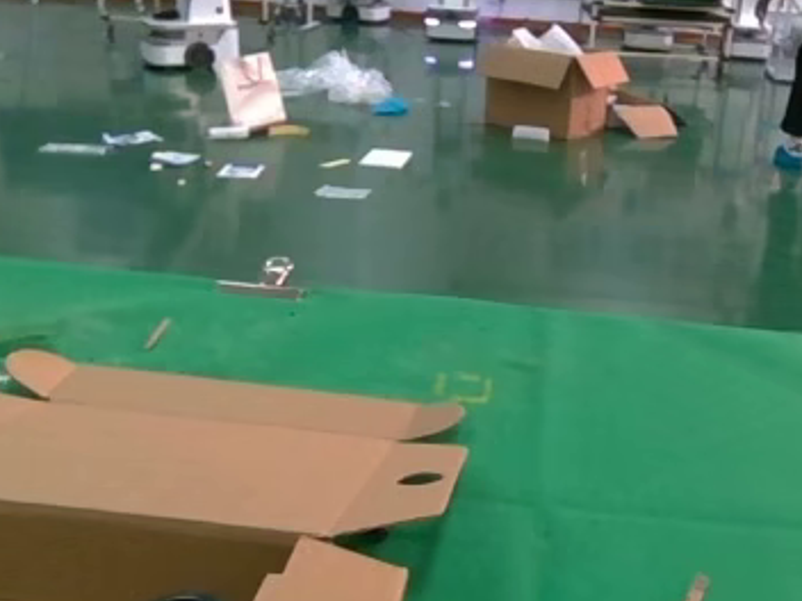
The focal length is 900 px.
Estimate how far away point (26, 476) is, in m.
0.429
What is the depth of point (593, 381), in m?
0.645
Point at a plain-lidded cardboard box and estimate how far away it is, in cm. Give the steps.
Location: (557, 92)
Opposite edges: (485, 86), (606, 97)
Size in the image = √((606 - 485)² + (97 - 86)²) = 121 px
True size ≈ 57.7 cm
Distance = focal length × true size / size in the image = 900 × 57.7 / 121 = 429.2 cm
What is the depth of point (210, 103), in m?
4.273
